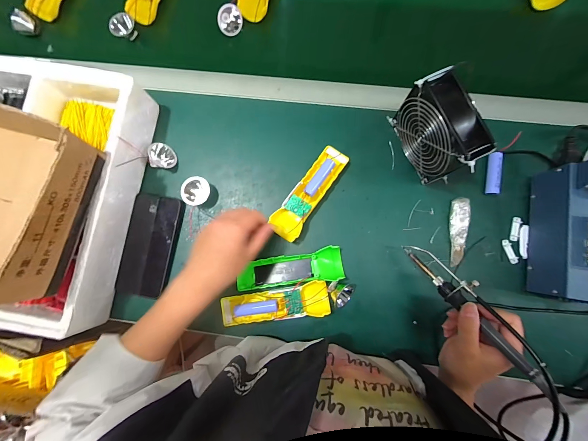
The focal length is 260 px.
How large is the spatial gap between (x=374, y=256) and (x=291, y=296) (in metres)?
0.145

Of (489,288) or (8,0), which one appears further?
(8,0)

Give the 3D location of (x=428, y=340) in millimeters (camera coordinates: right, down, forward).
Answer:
(199, 178, 390)

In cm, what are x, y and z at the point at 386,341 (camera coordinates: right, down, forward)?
(13.9, 18.1, 39.5)

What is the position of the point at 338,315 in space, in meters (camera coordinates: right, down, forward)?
(0.069, 0.146, 0.407)

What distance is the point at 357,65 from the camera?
0.879 metres

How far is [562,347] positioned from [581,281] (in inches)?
4.66

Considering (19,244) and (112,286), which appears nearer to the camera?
(19,244)

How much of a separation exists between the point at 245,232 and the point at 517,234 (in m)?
0.408

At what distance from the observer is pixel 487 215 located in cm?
41.0

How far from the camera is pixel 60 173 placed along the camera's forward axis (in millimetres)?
306

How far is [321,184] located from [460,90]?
210mm

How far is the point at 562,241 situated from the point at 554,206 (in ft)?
0.166

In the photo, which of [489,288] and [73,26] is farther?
[73,26]

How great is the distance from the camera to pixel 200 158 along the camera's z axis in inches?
17.98

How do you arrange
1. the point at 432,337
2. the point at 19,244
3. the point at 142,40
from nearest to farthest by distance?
the point at 19,244
the point at 432,337
the point at 142,40

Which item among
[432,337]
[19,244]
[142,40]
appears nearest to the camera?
[19,244]

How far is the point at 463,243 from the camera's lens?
0.405 m

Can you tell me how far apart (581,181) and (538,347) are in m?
0.247

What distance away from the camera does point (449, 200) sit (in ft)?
1.366

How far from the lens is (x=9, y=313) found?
14.30 inches

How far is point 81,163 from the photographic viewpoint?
1.097ft

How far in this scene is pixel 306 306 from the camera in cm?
40.3
